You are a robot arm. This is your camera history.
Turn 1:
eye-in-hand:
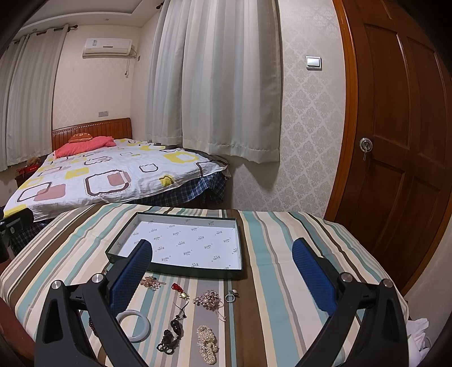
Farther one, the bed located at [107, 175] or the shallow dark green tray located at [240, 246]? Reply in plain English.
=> It would be the bed.
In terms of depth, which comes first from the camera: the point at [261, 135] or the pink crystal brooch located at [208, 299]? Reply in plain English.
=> The pink crystal brooch located at [208, 299], it seems.
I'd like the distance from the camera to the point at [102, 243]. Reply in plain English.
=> The camera is 40.0 cm from the point at [102, 243].
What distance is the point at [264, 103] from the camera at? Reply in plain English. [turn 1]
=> Roughly 79.8 cm from the viewpoint.
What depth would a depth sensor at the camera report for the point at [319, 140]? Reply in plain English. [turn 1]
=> About 74.5 cm.
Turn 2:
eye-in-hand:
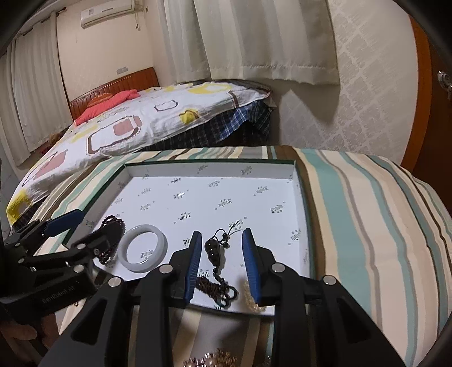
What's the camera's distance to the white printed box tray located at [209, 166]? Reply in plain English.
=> 27.9 cm from the camera.
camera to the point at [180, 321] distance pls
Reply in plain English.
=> It's roughly 13.0 cm from the lens.
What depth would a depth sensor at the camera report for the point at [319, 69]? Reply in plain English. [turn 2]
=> 43.3 cm.
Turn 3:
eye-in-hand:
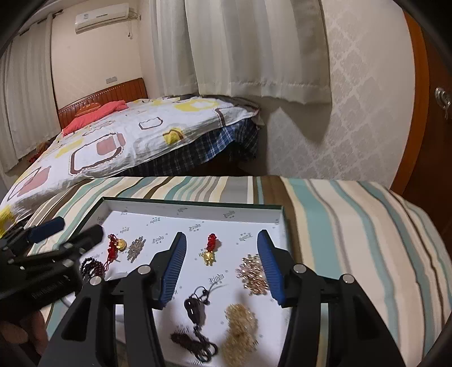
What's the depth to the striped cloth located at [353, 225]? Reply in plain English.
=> It's 21.3 cm away.
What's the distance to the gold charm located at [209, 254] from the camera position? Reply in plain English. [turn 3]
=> It's about 21.2 cm away.
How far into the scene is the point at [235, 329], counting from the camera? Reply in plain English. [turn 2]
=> The point at [235, 329] sits about 12.1 cm away.
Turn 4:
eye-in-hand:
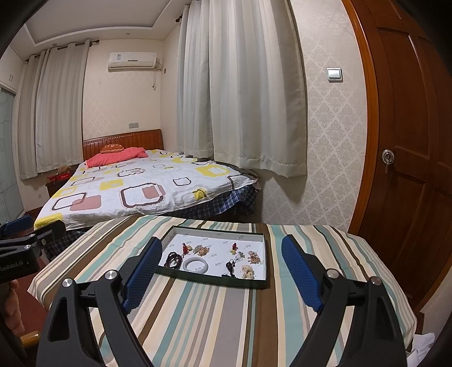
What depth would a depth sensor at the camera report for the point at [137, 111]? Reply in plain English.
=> It's about 242.5 cm away.
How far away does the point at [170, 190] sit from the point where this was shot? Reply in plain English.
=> Approximately 100.1 cm.
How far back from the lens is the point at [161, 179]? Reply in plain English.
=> Maybe 109.1 cm.
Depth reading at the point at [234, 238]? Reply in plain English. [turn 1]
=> Depth: 48.0 cm.
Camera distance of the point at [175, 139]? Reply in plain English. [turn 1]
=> It's roughly 144.8 cm from the lens.
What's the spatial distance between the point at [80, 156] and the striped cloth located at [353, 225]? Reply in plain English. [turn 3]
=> Best guess: 87.6 cm.
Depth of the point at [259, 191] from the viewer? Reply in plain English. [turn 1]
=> It's 108.9 cm away.
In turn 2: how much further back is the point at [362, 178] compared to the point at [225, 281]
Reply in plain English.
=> Approximately 6.9 cm.
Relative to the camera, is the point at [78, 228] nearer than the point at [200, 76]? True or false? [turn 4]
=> True.
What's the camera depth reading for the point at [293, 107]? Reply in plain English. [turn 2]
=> 72.5 cm.
